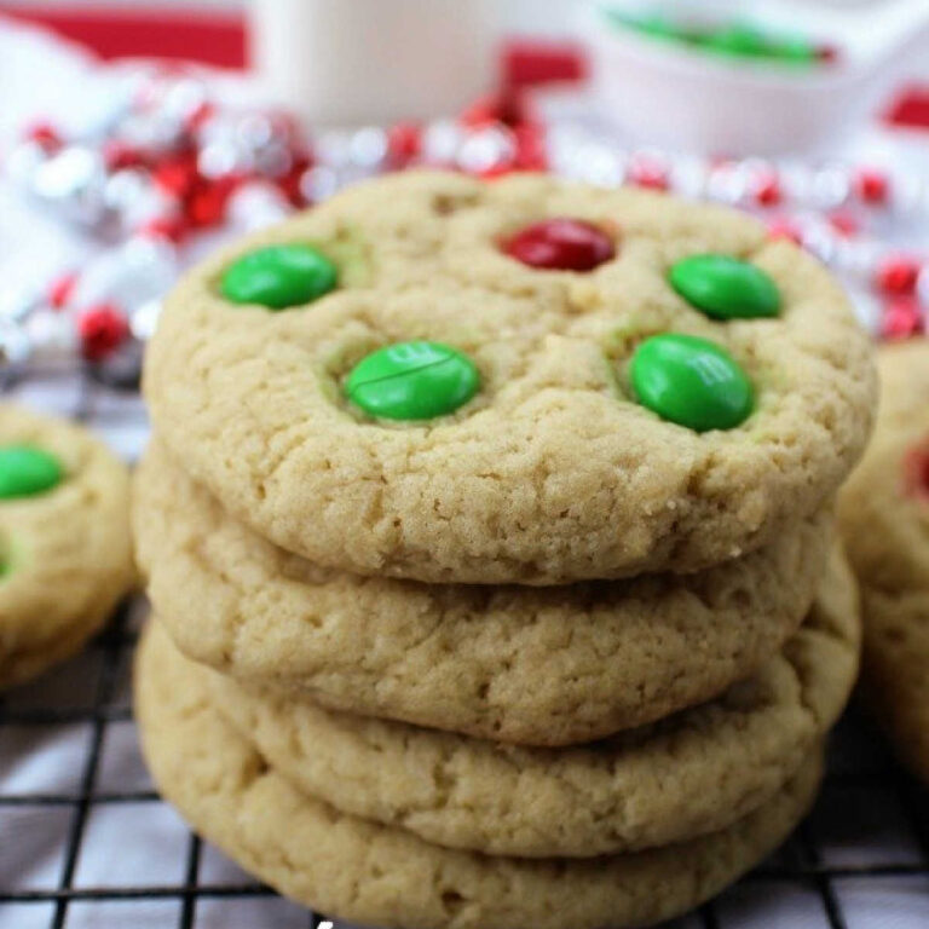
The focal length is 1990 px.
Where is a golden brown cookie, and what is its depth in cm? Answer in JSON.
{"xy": [508, 385], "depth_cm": 20.4}
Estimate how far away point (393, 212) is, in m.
0.233
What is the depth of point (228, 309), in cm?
21.5
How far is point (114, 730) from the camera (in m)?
0.239
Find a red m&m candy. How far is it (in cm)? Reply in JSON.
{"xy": [561, 246], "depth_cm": 22.5}
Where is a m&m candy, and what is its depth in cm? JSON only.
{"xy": [413, 381], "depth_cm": 19.9}
